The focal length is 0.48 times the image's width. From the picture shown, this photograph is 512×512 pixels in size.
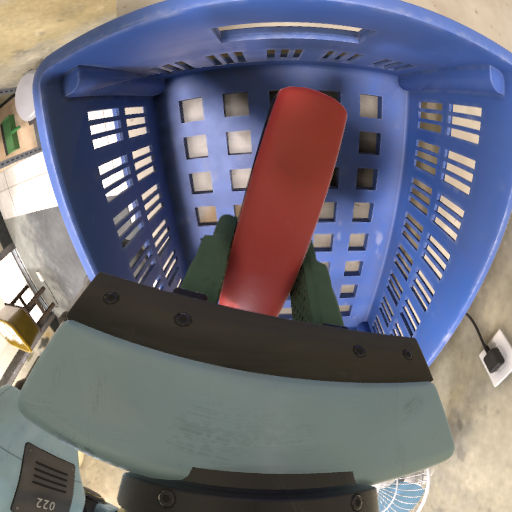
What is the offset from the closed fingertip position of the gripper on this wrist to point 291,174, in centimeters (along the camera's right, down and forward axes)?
(1.0, -2.3, -5.5)

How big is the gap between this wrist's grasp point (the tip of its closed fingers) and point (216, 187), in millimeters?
144

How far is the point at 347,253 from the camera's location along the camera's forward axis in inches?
12.15

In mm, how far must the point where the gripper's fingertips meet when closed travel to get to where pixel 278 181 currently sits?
58

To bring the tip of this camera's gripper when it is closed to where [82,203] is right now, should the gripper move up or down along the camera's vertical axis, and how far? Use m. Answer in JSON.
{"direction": "up", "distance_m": 0.023}

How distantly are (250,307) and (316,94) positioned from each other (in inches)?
4.24

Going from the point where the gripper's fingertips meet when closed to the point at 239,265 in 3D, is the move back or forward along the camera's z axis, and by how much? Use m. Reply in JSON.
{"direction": "back", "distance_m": 0.038}

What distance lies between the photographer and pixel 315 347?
0.202 ft

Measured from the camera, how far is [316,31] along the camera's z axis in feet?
0.346

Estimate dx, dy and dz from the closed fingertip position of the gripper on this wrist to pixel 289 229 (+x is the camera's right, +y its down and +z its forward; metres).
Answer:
(0.010, 0.000, -0.047)

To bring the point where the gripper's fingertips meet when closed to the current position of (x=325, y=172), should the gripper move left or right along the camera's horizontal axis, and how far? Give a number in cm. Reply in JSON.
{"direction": "right", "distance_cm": 2.5}

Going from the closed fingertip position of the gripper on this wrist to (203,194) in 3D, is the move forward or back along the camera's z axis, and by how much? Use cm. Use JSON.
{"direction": "forward", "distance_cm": 12.2}

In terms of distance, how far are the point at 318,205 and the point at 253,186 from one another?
30 mm

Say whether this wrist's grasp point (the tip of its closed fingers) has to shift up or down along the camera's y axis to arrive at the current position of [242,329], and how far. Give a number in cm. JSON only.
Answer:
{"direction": "down", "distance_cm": 3.0}

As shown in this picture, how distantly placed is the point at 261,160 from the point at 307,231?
0.037m

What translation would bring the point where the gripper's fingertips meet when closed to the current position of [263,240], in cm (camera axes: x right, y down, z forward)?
(-0.1, 0.5, -4.4)

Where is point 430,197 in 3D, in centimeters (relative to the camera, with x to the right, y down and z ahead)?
(17.1, -5.7, 19.2)

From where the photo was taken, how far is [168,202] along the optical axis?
271 millimetres

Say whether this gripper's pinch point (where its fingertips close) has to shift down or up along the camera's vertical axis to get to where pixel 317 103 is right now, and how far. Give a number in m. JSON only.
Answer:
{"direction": "up", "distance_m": 0.054}

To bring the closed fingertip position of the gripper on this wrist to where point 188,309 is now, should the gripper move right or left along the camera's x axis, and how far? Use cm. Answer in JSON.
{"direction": "left", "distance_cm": 2.3}
